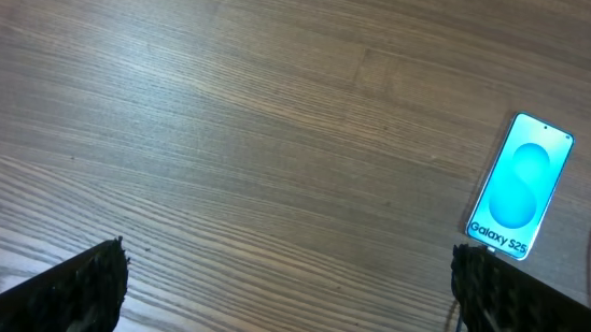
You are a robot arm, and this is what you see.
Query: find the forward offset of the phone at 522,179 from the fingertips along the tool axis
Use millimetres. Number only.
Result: 245
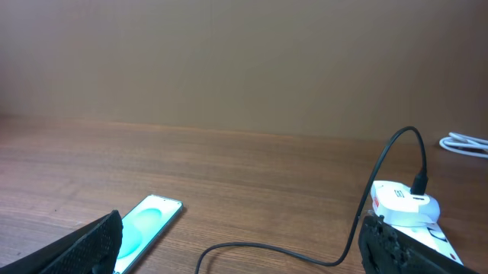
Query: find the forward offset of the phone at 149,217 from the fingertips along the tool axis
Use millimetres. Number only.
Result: 202
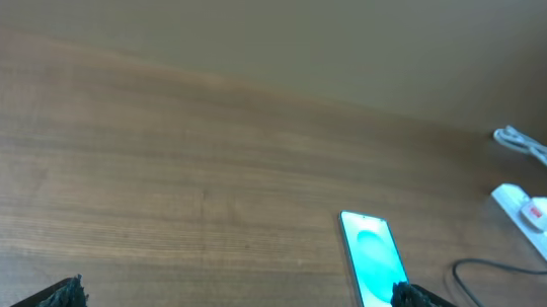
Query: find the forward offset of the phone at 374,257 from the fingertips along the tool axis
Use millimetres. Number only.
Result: 235
